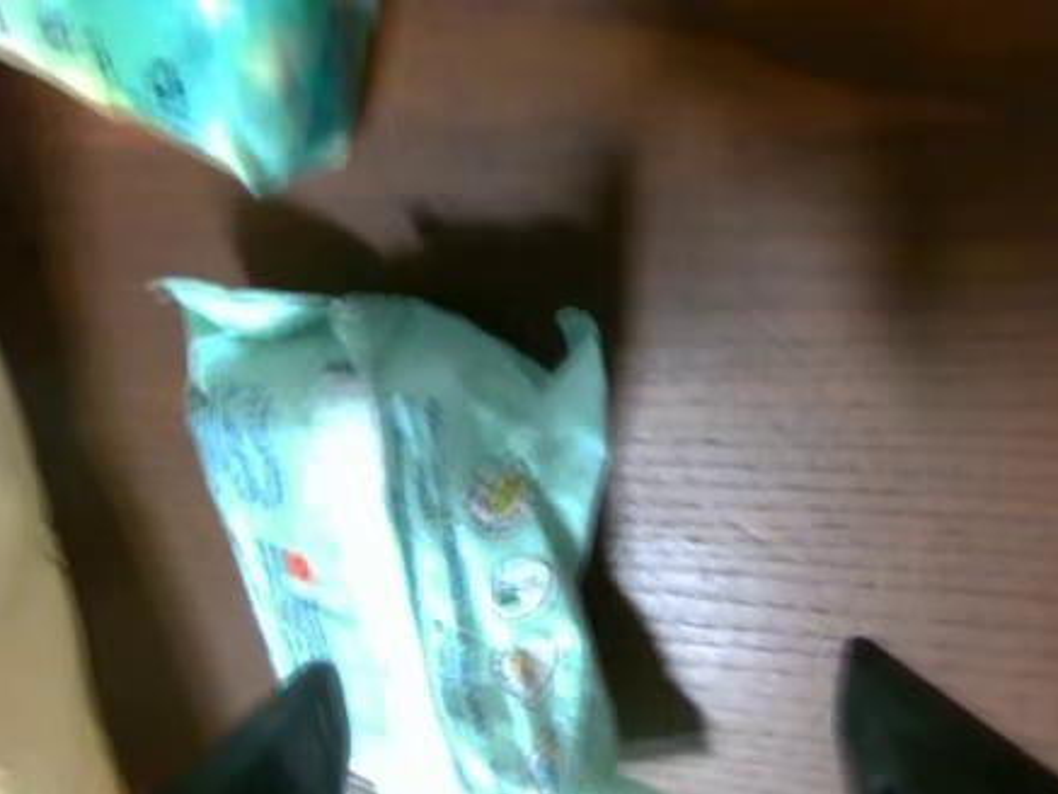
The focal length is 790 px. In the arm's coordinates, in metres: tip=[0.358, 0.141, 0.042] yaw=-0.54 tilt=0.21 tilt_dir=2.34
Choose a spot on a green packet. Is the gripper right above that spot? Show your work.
Green packet: at (403, 449)
Where the gripper would land: (631, 522)
Error right in the picture ≈ -0.026 m
Error up in the picture ≈ 0.028 m
Picture right, in the arm's axes = (cos(yaw), sin(yaw)) = (cos(-0.54), sin(-0.54)) = (0.858, -0.514)
Picture up, in the arm's axes = (-sin(yaw), cos(yaw)) = (0.514, 0.858)
Move = error right × picture right + error up × picture up = -0.026 × (0.858, -0.514) + 0.028 × (0.514, 0.858) = (-0.008, 0.037) m
Target = tip + move = (0.358, 0.141) + (-0.008, 0.037) = (0.350, 0.178) m
Length of the move = √((-0.008)² + 0.037²) = 0.038 m
Lined up (within 0.02 m)? 0.038 ≥ 0.02, so no
